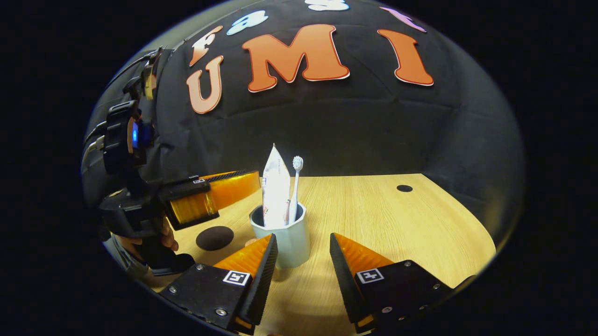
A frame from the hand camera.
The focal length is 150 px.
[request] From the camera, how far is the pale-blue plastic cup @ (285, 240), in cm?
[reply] ~15.6 cm
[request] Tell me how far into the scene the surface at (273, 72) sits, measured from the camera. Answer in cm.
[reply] ~38.4 cm
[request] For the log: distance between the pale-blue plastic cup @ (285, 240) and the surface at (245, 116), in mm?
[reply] ~515 mm
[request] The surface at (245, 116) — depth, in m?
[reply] ~0.506 m
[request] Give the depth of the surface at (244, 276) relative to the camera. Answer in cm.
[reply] ~6.4 cm
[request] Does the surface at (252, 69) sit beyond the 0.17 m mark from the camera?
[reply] yes
